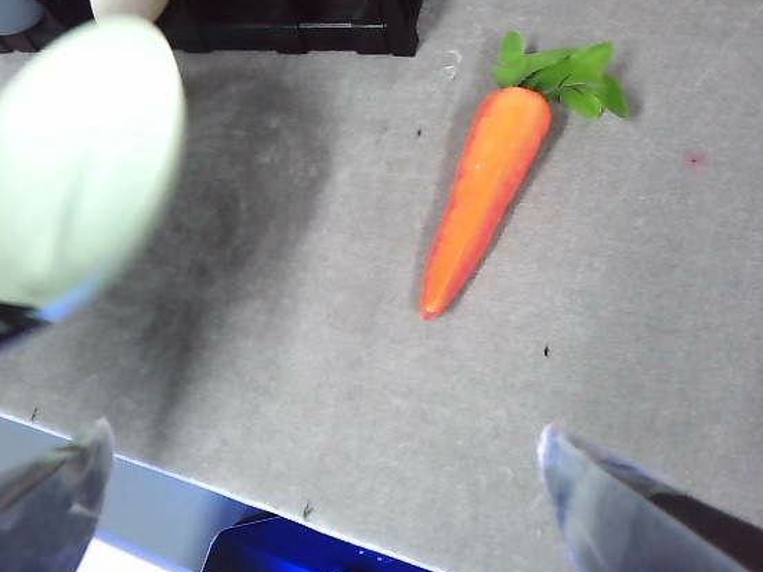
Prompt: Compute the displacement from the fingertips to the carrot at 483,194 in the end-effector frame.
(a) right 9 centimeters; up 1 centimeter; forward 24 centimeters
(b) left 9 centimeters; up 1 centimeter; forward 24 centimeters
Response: a

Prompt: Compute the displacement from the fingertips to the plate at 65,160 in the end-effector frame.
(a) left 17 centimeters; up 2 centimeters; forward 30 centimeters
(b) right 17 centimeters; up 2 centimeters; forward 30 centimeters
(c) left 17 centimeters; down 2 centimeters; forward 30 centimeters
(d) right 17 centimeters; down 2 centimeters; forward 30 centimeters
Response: a

